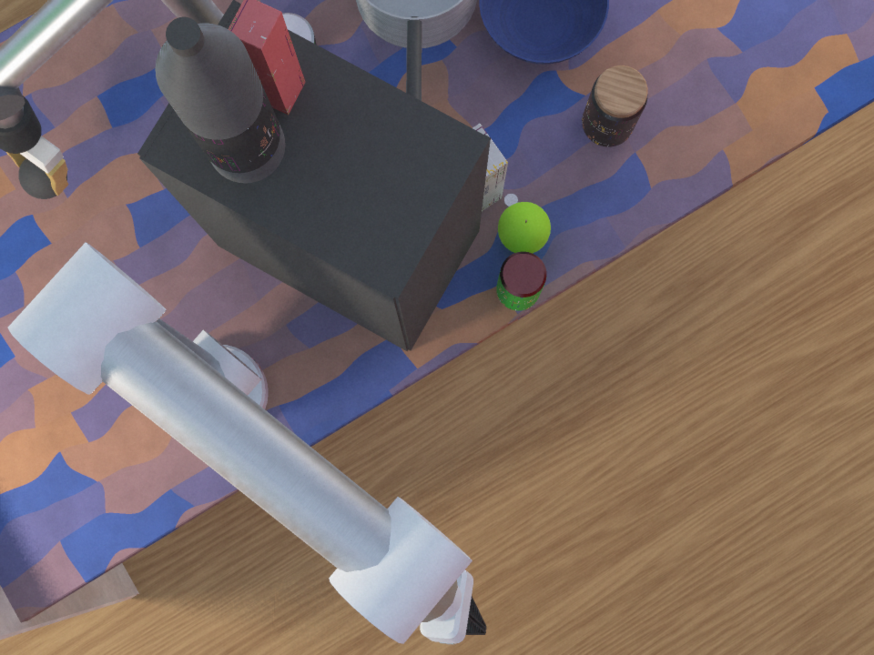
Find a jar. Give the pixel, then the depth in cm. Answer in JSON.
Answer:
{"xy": [614, 105], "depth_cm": 159.8}

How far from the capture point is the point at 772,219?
2353 millimetres

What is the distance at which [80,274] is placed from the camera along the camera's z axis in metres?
1.13

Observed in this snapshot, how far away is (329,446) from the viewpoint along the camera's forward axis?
2290 mm

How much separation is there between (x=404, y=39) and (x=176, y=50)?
2.641 feet

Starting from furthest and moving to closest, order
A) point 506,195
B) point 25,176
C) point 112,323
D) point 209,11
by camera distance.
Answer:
point 506,195 > point 25,176 > point 209,11 > point 112,323

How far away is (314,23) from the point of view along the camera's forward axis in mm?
1772

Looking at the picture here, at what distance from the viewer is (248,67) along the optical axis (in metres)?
1.04

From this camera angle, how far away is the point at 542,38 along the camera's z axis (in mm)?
1760

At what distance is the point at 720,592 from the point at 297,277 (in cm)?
118.8

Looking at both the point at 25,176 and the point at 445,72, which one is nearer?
the point at 25,176

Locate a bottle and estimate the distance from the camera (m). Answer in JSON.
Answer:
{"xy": [220, 99], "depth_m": 1.032}

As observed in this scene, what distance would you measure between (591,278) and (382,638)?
0.84 metres

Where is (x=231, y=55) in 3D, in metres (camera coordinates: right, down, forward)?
(-0.186, -0.247, 1.023)

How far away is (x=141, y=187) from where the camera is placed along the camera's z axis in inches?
68.25

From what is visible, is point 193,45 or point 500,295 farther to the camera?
point 500,295

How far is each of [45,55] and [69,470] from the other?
650mm

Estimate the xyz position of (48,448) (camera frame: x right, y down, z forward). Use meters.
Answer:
(-0.577, 0.179, 1.675)

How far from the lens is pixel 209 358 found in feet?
4.83
